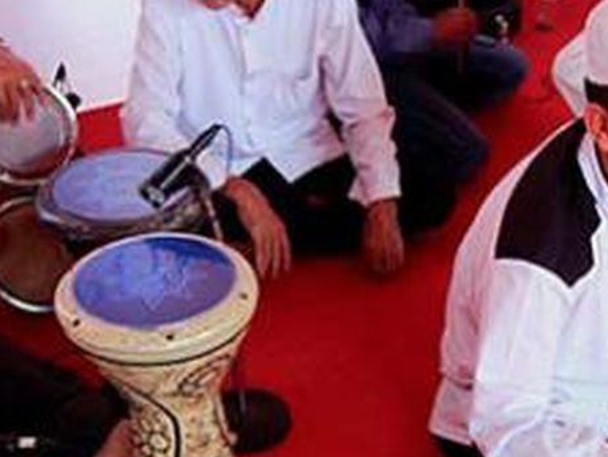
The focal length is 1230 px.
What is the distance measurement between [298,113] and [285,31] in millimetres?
243

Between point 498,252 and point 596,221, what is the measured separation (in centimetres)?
17

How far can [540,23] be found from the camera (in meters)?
4.41

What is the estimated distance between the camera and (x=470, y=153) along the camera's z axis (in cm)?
330

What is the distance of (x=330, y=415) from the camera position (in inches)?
106

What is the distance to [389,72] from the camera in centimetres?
340

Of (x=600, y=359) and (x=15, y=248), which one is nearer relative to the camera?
(x=600, y=359)

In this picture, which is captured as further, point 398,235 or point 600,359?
point 398,235

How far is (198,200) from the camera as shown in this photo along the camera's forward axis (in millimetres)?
2594

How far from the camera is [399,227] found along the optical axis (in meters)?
3.13

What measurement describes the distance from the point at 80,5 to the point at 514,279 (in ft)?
7.59

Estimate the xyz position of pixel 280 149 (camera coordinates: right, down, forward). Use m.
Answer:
(-0.06, -0.20, 3.12)

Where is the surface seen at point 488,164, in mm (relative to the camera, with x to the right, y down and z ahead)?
(537, -186, 3544)

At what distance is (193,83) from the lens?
2.97 meters

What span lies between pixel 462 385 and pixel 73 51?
82.1 inches

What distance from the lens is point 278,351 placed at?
288 centimetres

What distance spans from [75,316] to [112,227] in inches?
16.9

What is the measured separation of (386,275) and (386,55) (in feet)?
2.27

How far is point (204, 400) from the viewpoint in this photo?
2197mm

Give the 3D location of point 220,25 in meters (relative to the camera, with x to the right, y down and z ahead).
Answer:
(-0.19, -0.47, 2.90)
